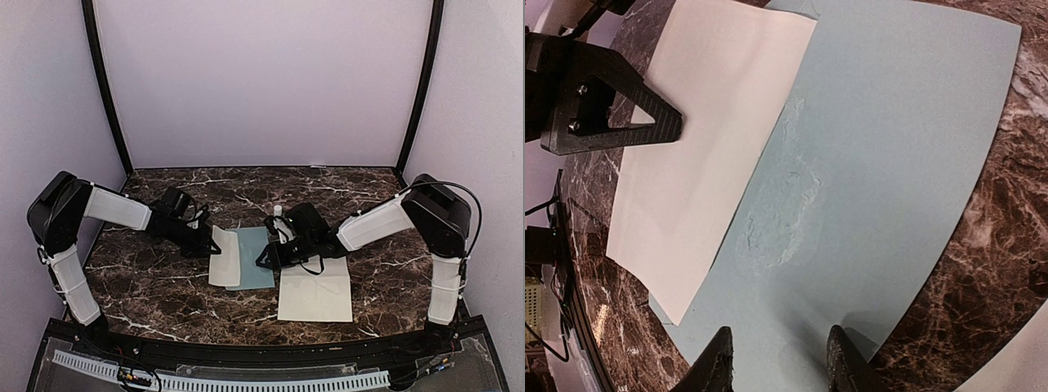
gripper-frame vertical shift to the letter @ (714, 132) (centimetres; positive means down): -5.7
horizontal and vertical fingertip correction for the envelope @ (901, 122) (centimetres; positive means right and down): [4.4, -7.1]
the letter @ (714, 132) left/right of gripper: left
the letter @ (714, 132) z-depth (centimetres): 14.3
